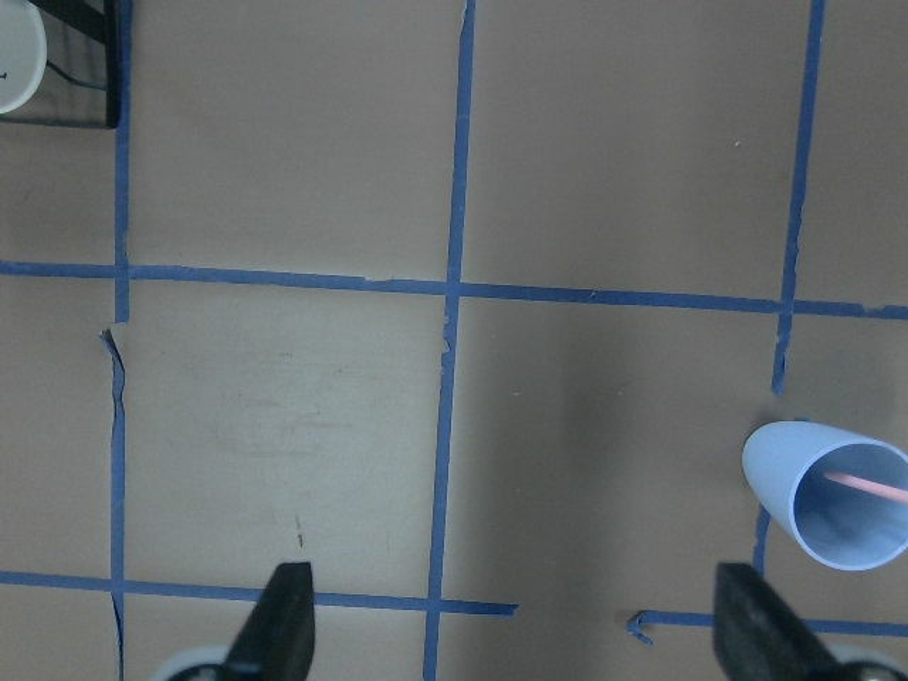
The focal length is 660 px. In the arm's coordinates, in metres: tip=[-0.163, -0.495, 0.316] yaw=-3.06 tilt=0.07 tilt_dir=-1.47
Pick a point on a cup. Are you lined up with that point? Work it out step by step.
Cup: at (849, 528)
Going straight down, the gripper lands at: (479, 402)
Error right in the picture ~ 0.236 m
Error up in the picture ~ -0.080 m
Picture right, in the arm's axes = (cos(yaw), sin(yaw)) = (cos(-3.06), sin(-3.06)) = (-0.997, -0.082)
Picture up, in the arm's axes = (-sin(yaw), cos(yaw)) = (0.082, -0.997)
Move = error right * picture right + error up * picture up = 0.236 * (-0.997, -0.082) + (-0.080) * (0.082, -0.997) = (-0.242, 0.060) m
New position = tip + move = (-0.163, -0.495) + (-0.242, 0.060) = (-0.405, -0.435) m
Length of the move = sqrt((-0.242)**2 + 0.060**2) = 0.249 m
Lined up (within 0.02 m)? 0.249 >= 0.02, so no
